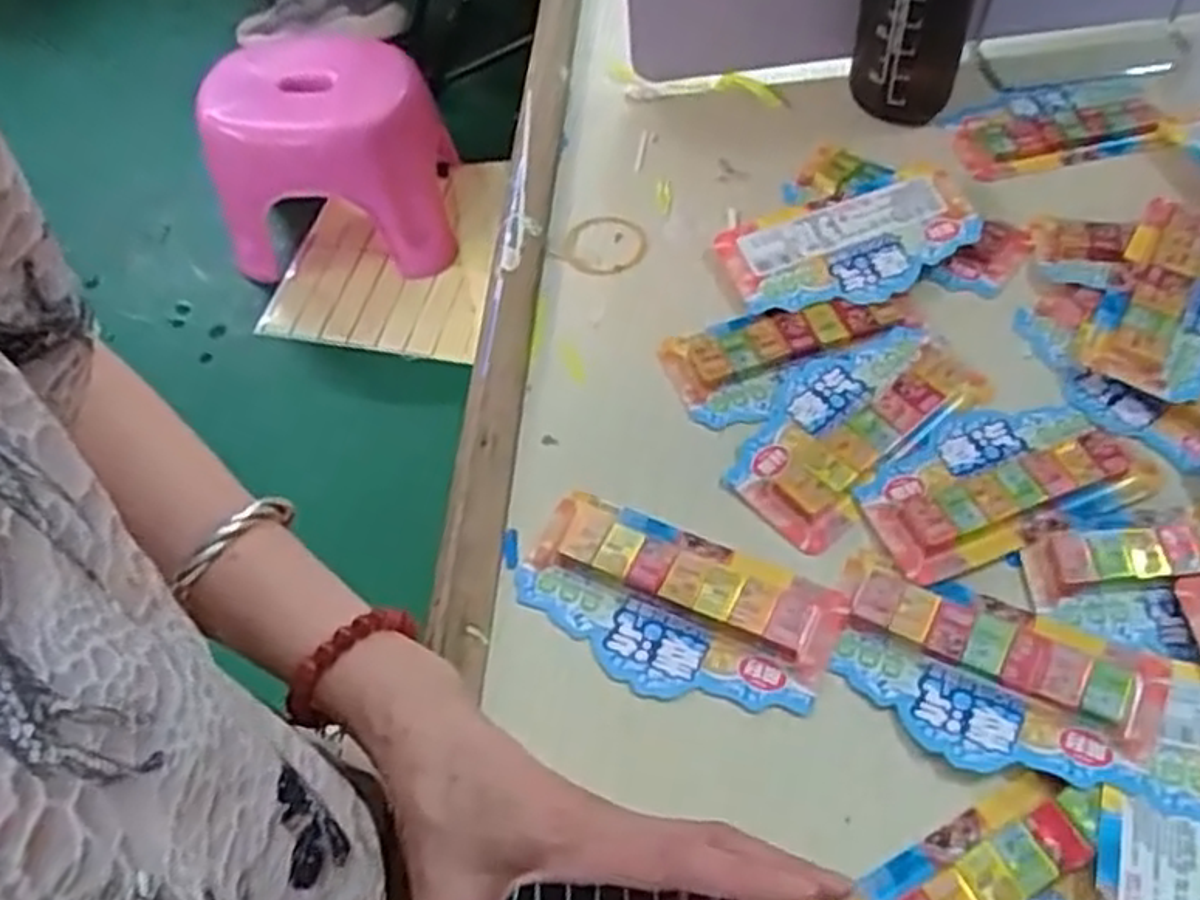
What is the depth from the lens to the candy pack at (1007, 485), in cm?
48.8
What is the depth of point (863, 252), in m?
0.559
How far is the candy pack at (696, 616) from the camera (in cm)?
44.7
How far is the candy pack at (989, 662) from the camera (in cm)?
42.6
